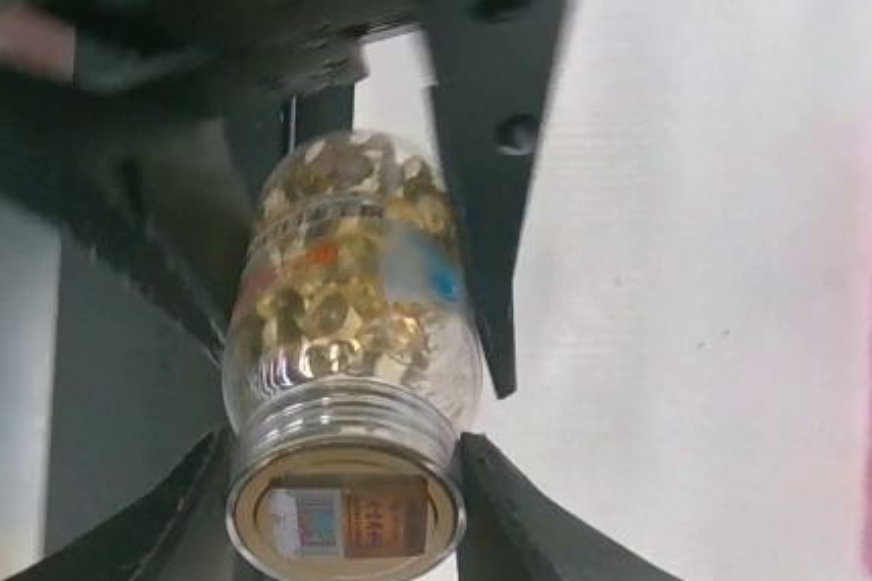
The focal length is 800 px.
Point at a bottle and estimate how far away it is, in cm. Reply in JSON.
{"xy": [351, 359], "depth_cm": 13.5}
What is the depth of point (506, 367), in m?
0.182
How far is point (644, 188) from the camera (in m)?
0.375
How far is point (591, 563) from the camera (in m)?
0.087
